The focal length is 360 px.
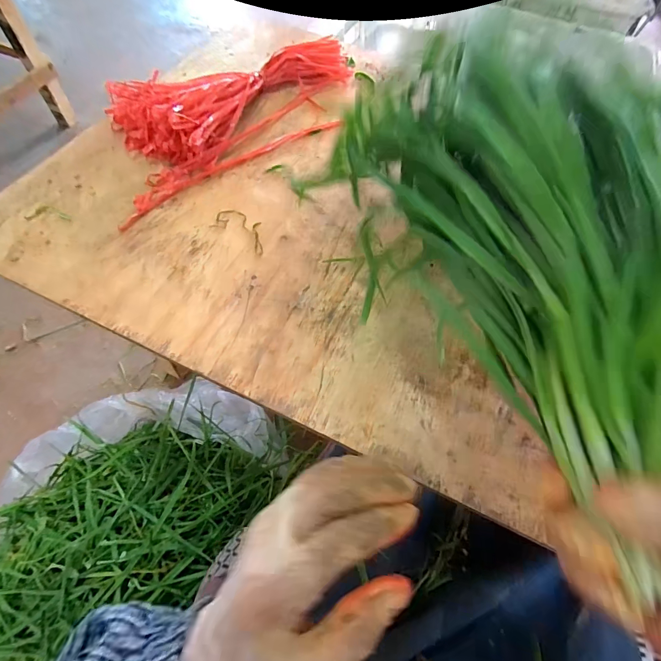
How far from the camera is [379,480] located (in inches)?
7.34

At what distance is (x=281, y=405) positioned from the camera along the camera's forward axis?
12.32 inches

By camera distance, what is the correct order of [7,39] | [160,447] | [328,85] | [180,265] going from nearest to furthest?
[180,265] → [328,85] → [160,447] → [7,39]

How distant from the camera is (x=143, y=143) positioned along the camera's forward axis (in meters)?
0.432

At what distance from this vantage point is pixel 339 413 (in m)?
0.313

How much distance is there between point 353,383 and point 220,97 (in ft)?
1.337

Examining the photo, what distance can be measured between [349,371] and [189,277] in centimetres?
18.9

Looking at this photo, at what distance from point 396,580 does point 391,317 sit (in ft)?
0.766

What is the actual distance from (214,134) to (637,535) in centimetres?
52.0

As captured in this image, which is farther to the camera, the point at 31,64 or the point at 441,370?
the point at 31,64

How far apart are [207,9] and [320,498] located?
233.7 cm

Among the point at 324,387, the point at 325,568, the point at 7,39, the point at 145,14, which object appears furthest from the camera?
the point at 145,14

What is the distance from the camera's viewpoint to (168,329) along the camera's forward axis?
0.342 m

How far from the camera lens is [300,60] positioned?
0.528m

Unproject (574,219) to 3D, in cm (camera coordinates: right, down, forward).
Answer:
(12.3, -5.6, 18.3)

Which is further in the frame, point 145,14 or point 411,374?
point 145,14

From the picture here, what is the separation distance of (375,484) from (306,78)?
57.4cm

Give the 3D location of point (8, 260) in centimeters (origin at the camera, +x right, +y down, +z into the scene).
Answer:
(-32.3, -7.0, 36.5)

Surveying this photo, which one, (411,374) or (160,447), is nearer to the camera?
(411,374)

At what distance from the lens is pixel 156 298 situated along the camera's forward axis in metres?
0.359

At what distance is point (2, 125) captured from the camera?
3.540ft

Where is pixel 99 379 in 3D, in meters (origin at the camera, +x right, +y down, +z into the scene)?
(-0.525, 0.111, 0.825)

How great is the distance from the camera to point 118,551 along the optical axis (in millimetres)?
525
